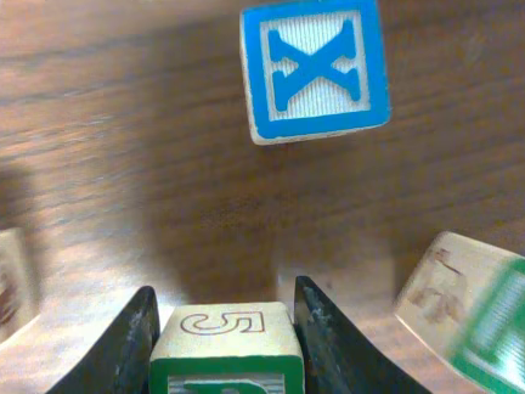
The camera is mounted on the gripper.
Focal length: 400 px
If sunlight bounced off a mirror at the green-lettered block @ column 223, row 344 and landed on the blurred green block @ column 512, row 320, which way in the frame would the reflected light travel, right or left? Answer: Right.
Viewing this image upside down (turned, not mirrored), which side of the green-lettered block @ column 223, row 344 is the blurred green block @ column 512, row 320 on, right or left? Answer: Left.
